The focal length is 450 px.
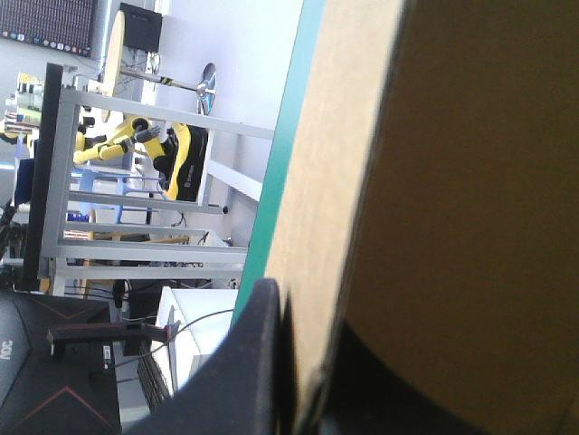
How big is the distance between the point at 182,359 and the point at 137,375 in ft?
1.92

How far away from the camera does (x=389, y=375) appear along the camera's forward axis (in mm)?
73

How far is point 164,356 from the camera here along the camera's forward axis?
1.86 meters

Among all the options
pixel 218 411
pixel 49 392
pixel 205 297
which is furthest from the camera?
pixel 205 297

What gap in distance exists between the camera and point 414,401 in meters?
0.07

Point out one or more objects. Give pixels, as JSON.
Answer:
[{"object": "board", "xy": [326, 181]}]

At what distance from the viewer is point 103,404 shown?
4.388 ft

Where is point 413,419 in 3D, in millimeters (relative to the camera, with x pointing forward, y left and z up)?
(60, -17, -30)

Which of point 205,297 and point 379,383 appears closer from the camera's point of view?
point 379,383

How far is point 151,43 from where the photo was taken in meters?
4.42

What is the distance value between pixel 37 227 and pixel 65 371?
517mm

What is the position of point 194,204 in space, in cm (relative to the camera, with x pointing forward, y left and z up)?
(334.4, 68.1, -6.9)

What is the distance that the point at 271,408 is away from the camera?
0.07m

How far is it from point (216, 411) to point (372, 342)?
0.382 ft

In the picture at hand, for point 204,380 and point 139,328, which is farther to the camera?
point 139,328

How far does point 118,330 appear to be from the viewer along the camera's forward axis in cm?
157.3

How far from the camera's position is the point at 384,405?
64 mm

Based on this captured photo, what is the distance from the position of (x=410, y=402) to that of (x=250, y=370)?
26mm
